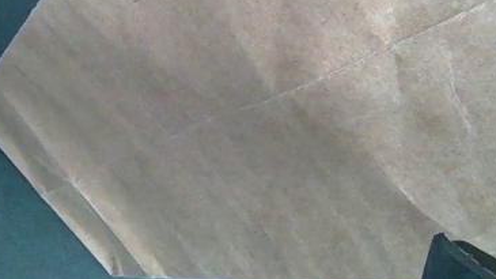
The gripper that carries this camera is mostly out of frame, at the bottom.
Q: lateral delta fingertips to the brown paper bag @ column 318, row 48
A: 2.7 centimetres right.
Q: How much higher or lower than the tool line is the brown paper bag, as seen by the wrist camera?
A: 3.1 centimetres up.
